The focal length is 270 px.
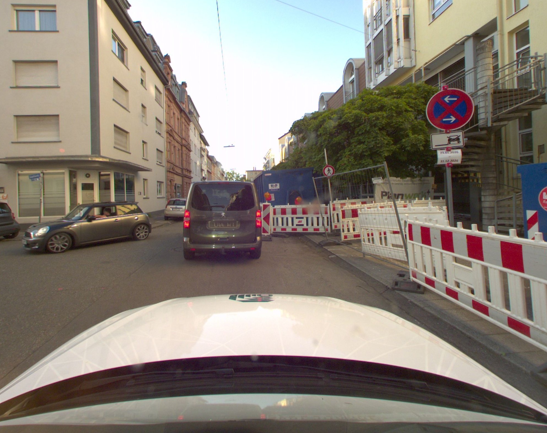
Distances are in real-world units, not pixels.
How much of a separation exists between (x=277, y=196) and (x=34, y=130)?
12556 mm

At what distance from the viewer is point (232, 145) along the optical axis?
1226 inches

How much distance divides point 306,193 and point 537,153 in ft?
24.7

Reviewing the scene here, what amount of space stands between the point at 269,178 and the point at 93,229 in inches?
266

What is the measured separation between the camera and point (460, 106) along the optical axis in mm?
4035

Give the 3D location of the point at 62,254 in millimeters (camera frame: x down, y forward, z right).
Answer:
(1037, 6988, -5868)

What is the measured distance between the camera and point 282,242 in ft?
29.4

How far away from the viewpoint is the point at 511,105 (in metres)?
8.27

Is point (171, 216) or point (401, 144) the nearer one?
point (401, 144)

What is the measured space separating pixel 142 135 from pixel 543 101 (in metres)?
20.6

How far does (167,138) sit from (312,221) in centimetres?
1936

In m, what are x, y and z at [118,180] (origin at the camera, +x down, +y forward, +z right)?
(-2.08, 14.99, -9.24)

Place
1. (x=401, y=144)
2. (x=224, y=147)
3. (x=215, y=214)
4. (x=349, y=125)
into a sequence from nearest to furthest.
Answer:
(x=215, y=214), (x=401, y=144), (x=349, y=125), (x=224, y=147)

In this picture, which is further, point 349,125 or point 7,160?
point 7,160

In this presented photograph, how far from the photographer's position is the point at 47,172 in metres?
12.2

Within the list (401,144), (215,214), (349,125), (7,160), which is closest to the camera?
(215,214)

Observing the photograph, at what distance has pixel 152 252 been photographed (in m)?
7.00

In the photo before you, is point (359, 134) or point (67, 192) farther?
point (67, 192)

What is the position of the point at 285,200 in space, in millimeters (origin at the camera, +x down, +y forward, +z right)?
(-671, 11509, 433)

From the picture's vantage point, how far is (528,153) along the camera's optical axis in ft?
33.1

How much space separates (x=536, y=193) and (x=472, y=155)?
5853 millimetres

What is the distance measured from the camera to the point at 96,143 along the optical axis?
12.4 meters

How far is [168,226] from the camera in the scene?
14.3m
